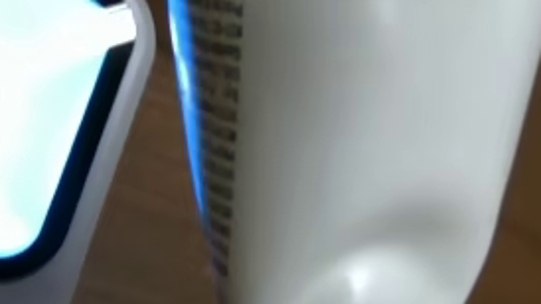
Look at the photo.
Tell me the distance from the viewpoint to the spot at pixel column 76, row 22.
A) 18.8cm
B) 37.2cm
A
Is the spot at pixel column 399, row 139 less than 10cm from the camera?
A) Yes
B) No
A
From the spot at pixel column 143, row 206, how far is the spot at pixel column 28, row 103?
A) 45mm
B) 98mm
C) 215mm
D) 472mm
B
